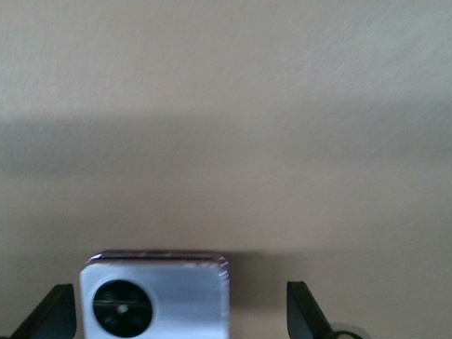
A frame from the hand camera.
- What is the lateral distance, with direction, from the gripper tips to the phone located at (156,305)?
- Looks like 0.012 m left.
